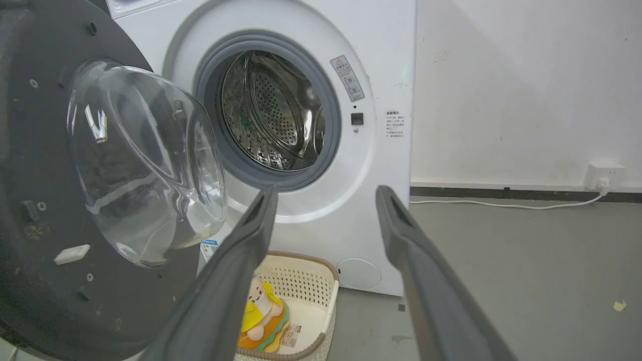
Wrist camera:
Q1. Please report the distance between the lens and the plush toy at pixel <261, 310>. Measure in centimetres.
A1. 53.7

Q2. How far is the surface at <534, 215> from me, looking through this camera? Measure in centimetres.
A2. 85.8

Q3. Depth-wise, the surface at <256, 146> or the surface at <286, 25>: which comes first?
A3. surface at <286, 25>

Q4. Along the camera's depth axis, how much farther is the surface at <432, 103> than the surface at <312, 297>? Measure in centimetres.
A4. 22.7

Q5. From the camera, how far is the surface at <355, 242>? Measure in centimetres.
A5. 57.8

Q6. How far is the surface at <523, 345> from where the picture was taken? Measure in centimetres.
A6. 50.5

